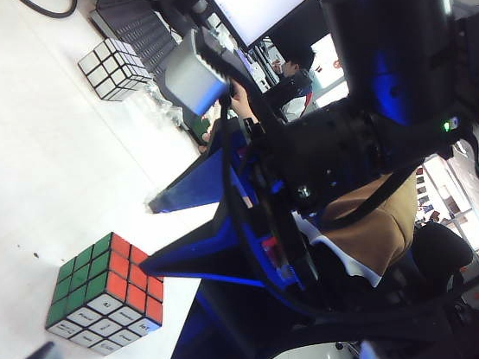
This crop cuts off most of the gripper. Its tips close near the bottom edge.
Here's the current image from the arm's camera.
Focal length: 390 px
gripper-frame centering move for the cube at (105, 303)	8.7 cm to the left and 11.6 cm down
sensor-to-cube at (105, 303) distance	26.5 cm
